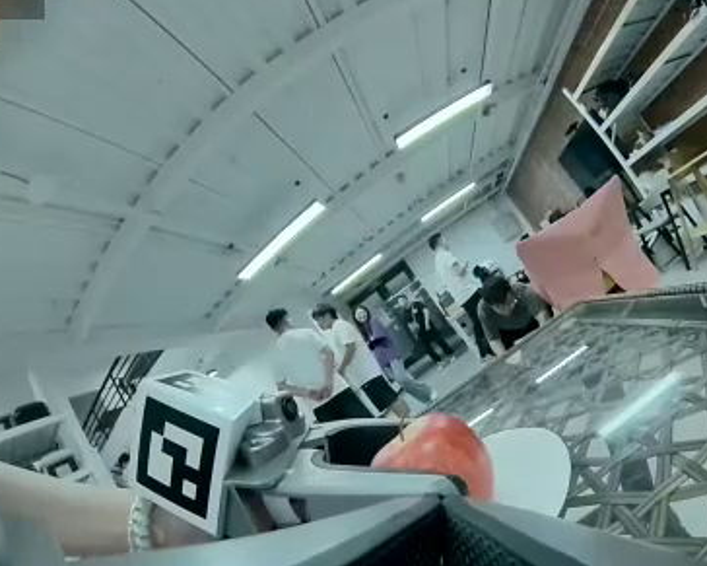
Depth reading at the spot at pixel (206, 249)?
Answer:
3.36 metres.
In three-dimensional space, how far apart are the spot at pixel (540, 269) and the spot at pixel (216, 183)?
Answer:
2.75 metres.
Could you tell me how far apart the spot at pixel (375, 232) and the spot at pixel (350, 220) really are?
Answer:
0.83 metres.
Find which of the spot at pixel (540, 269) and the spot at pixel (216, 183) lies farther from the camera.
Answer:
The spot at pixel (216, 183).
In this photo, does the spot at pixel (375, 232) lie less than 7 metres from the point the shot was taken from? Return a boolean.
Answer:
True
